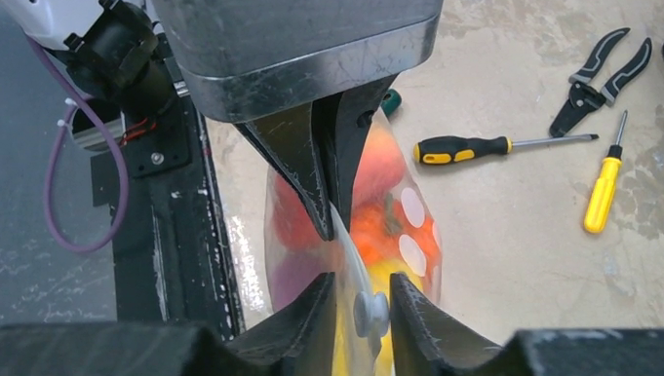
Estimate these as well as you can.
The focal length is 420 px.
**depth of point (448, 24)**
Somewhere near 517 mm.

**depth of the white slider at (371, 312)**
Somewhere near 158 mm.

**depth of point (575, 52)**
Somewhere near 475 mm.

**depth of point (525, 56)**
Somewhere near 485 mm.

